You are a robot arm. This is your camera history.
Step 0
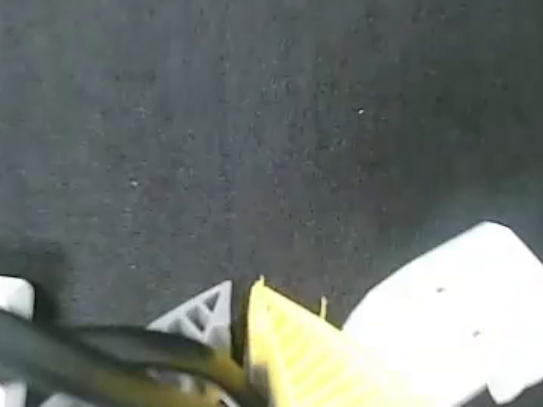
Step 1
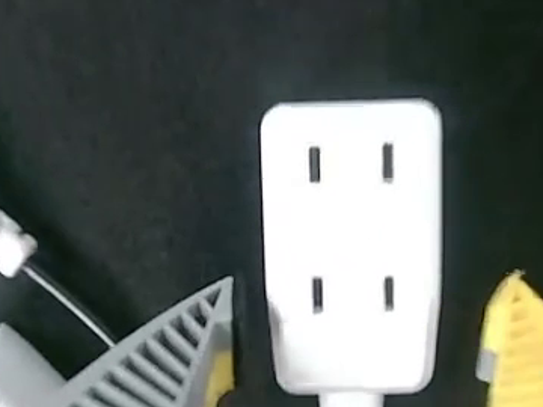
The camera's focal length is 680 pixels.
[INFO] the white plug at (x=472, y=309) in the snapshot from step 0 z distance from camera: 0.175 metres.
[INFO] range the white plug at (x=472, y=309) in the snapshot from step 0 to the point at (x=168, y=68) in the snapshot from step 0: 0.099 metres.
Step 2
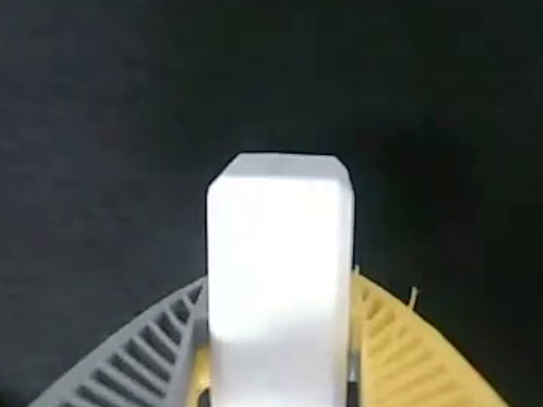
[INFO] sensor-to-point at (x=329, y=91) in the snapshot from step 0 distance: 0.176 metres.
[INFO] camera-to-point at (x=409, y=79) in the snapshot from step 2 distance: 0.126 metres.
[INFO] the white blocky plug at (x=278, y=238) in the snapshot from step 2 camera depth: 0.103 metres.
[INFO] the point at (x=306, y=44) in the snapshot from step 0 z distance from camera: 0.175 metres.
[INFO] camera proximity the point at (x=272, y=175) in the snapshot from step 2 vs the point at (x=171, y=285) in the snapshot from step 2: The point at (x=272, y=175) in the snapshot from step 2.
